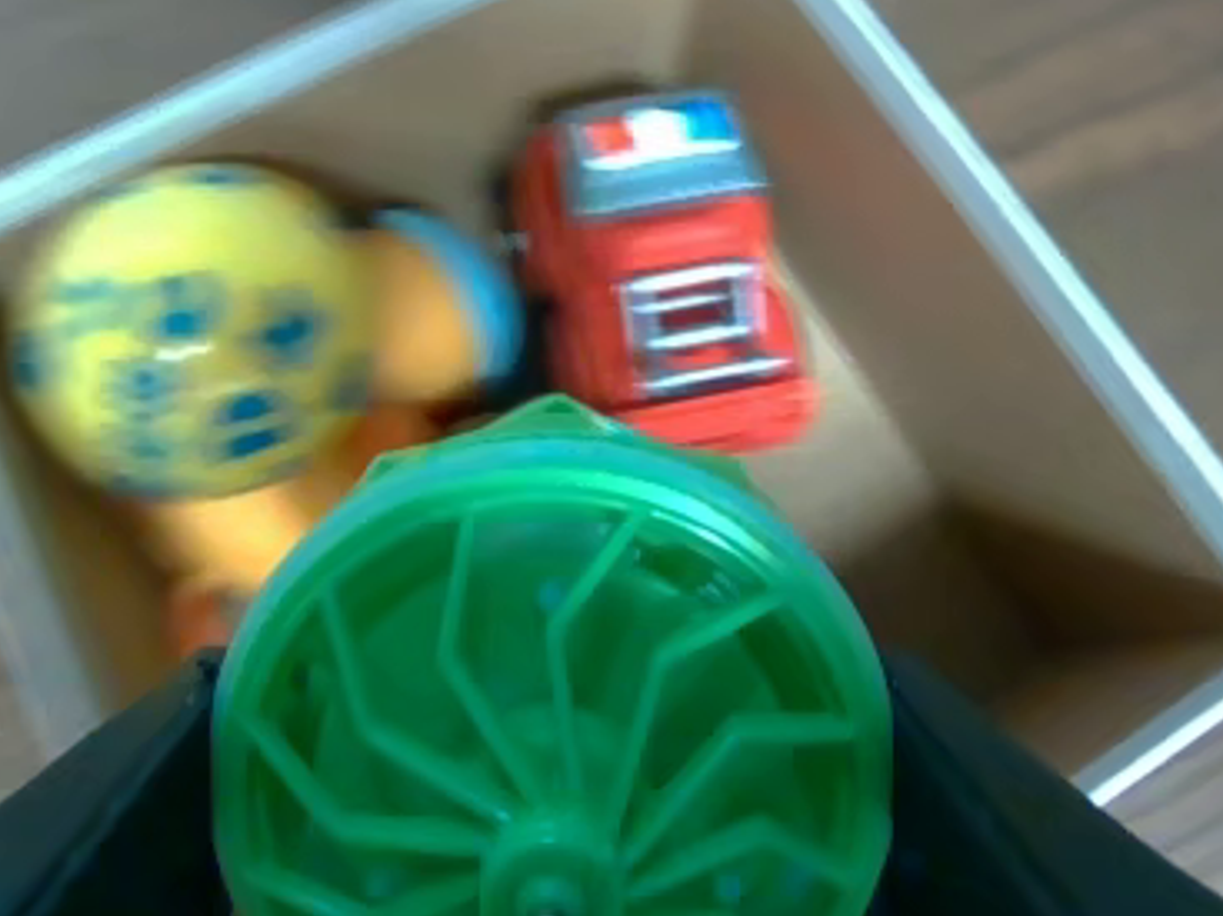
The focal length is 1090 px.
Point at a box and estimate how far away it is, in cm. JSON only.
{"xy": [1011, 494], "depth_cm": 24.4}
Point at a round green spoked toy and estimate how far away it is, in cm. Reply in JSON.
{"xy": [551, 701], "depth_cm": 7.6}
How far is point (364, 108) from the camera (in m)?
0.234
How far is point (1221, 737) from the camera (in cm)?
26.3
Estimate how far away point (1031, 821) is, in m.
0.064
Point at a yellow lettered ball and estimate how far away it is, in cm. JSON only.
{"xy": [188, 311], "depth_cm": 18.1}
